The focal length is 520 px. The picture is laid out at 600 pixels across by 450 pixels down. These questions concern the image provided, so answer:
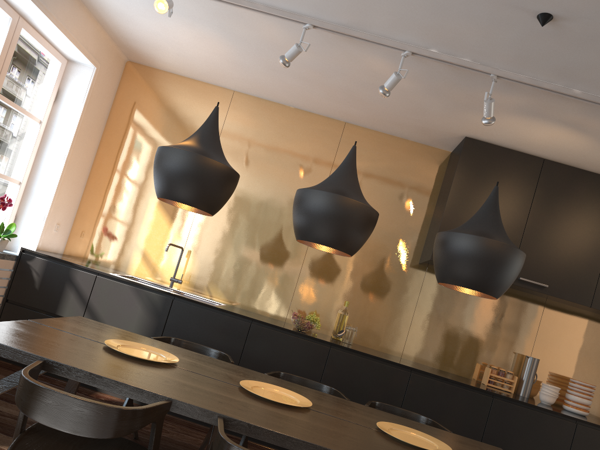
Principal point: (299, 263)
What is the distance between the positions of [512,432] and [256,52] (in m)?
3.38

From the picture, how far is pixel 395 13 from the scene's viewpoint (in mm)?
2831

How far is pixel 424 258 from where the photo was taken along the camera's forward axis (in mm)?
4409

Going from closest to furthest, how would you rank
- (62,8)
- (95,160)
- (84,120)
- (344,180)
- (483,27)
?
(344,180), (483,27), (62,8), (84,120), (95,160)

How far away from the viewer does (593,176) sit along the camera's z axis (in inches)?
163

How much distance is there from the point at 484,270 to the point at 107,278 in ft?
9.53

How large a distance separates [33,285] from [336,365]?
2.42m

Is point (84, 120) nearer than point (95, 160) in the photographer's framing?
Yes

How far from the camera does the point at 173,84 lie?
4.82m

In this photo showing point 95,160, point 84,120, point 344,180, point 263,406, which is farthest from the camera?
point 95,160

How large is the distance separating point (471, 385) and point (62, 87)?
4.09m

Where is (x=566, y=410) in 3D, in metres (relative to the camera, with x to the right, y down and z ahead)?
(2.20, 1.21, 4.28)

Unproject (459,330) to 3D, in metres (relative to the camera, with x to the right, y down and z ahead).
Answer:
(1.41, 0.59, 4.57)

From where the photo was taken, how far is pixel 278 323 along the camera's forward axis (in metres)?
4.17

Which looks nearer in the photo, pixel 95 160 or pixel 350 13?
pixel 350 13

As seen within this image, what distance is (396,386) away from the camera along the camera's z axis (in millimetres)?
3867

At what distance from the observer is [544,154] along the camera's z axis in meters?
4.12

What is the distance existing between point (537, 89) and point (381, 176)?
174cm

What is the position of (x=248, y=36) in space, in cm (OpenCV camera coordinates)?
(-36, -159, 362)

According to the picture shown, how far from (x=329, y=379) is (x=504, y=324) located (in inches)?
68.9

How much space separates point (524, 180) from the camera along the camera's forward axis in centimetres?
416

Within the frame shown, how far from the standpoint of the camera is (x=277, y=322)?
4.28 m

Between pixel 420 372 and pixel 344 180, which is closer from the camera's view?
pixel 344 180
